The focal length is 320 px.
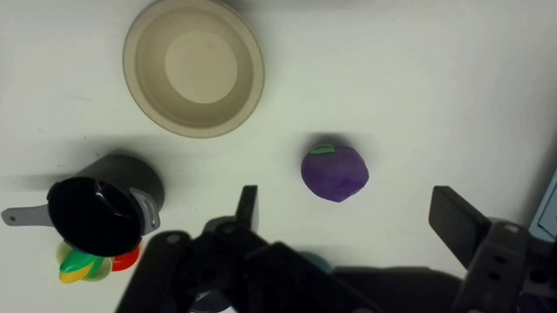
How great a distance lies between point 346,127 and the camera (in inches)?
16.51

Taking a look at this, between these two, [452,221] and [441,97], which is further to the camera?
[441,97]

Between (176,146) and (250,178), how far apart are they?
11.0 cm

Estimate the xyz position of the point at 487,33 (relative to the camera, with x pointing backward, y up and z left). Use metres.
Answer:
(-0.372, 0.146, -0.241)

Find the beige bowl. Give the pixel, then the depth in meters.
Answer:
(200, 67), 0.387 meters

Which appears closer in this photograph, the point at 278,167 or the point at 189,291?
the point at 189,291

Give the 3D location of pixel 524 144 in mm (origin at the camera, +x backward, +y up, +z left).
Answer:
(-429, 18, -328)

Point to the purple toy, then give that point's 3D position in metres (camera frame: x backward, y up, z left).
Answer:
(335, 174), at (-0.377, -0.019, -0.065)

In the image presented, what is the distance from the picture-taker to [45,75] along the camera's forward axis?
0.393m

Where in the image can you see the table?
[391,100]

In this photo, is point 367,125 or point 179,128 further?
point 367,125

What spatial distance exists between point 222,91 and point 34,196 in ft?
1.061

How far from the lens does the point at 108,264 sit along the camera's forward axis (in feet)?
1.522

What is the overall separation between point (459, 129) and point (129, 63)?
415mm

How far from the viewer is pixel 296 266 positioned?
0.088m

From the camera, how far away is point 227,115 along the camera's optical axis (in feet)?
1.257

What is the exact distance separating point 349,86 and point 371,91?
0.029m

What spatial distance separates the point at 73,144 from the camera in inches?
16.91

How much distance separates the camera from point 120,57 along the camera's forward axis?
384mm

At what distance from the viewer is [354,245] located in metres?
0.501

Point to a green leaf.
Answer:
(322, 149)
